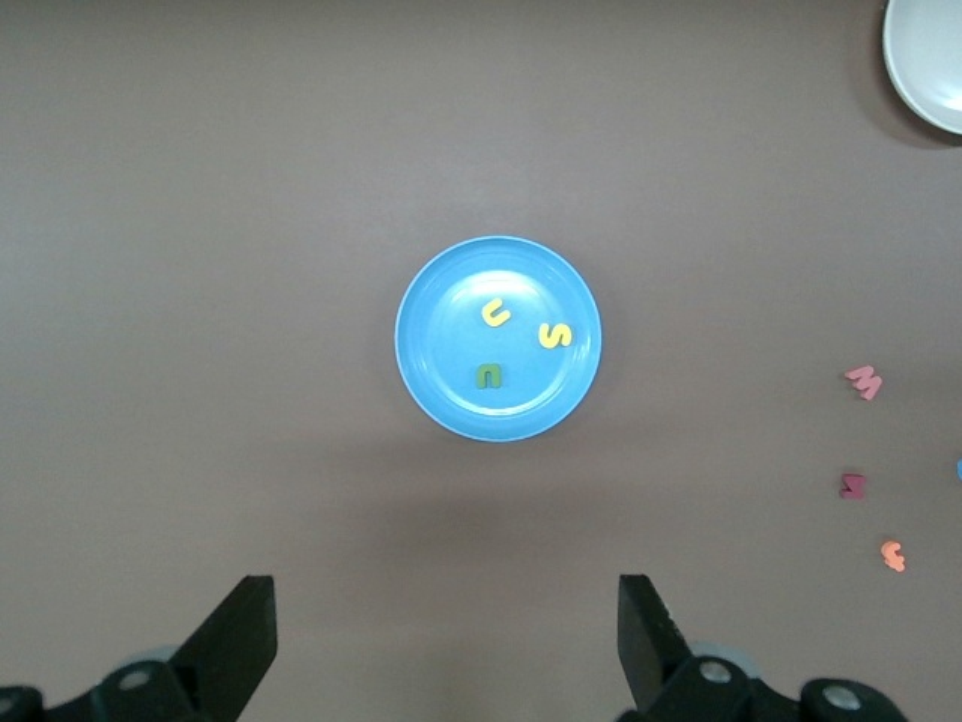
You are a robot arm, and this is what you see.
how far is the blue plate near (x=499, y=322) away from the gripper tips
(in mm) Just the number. 422
